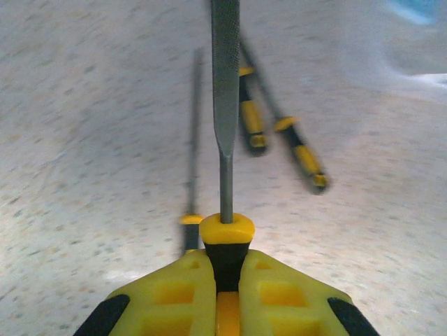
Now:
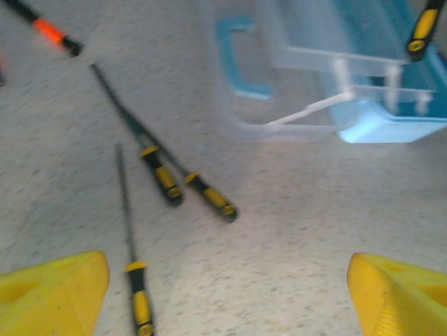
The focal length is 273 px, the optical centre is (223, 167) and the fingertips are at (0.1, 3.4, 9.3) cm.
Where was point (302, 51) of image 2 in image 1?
out of view
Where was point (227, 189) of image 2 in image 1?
[322, 146]
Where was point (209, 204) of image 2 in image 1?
[297, 164]
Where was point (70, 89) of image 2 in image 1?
out of view
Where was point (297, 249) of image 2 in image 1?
[377, 239]
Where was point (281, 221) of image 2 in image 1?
[373, 203]
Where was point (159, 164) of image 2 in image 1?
[247, 97]
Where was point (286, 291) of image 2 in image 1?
[347, 280]
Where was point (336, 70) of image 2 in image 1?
out of view
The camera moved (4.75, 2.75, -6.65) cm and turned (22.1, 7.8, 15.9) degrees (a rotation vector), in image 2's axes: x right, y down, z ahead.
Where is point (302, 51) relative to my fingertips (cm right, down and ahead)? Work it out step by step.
Match in image 1: out of view, so can't triangulate
Depth ≈ 19.5 cm
Right of the camera = (x − centre x) × depth / focal length = (302 − 223) × 19.5 / 273 = 5.6 cm
Down from the camera = (y − centre y) × depth / focal length = (51 − 167) × 19.5 / 273 = -8.3 cm
From the fingertips = (right, down, depth) − fingertips = (5.6, -8.3, 19.5) − (0.1, 3.4, 9.3) = (5.5, -11.7, 10.2) cm
Would the fingertips close on that exact spot? no
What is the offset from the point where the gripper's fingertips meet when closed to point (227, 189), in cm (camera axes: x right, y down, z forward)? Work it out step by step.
Match in image 1: (322, 146)
Lens distortion: small
Without the rotation = (322, 146) rotated by (-22.1, -7.8, -15.9) degrees = (289, 230)
Shift in x = 289 − 227 = 62 px
Pixels from centre = 289 − 223 = 66 px
Depth = (focal length × move right − pixels from centre × move ahead) / shift = (273 × 4.75 − 66 × (-6.65)) / 62 = (1296.75 − (-438.9)) / 62 = 1735.65 / 62 = 28.0 cm
Right of the camera = (x − centre x) × depth / focal length = (227 − 223) × 28.0 / 273 = 0.4 cm
Down from the camera = (y − centre y) × depth / focal length = (189 − 167) × 28.0 / 273 = 2.3 cm
From the fingertips = (right, down, depth) − fingertips = (0.4, 2.3, 28.0) − (0.1, 3.4, 9.3) = (0.3, -1.1, 18.7) cm
Would the fingertips close on that exact spot? no
